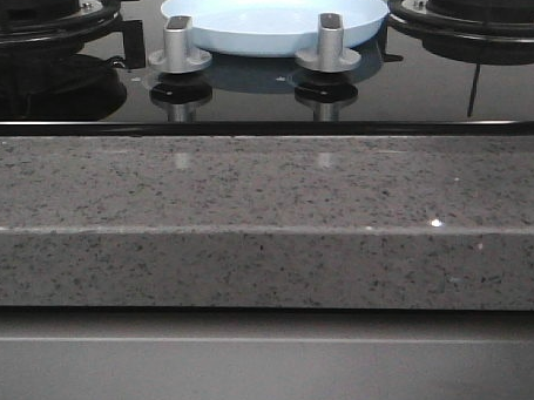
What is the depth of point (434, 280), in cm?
24.2
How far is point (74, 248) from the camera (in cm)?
23.8
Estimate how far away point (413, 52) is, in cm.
81.8
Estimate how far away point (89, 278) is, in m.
0.244
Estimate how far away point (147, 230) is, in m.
0.235
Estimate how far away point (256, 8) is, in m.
0.557
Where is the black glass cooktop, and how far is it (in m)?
(404, 83), 0.835 m
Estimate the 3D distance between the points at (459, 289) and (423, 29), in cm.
28.4
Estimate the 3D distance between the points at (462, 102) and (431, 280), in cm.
66.2
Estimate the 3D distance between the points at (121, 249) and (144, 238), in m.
0.011
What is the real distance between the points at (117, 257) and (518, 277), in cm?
16.7
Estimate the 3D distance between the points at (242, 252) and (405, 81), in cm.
65.5
